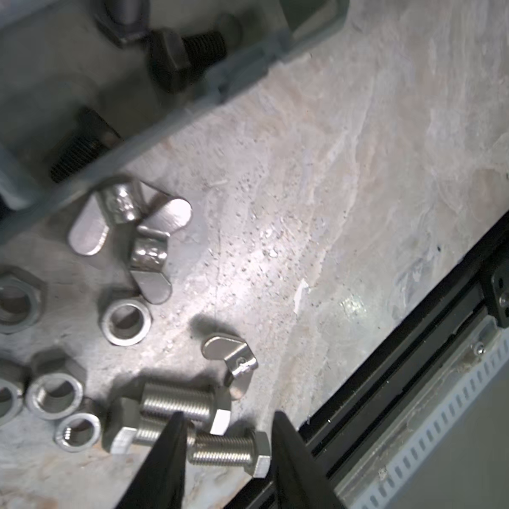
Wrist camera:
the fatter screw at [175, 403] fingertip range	7 centimeters
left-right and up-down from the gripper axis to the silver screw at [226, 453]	0 centimeters right, 9 centimeters down
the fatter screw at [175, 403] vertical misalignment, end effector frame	5 centimeters down
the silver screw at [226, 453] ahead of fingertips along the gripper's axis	4 centimeters
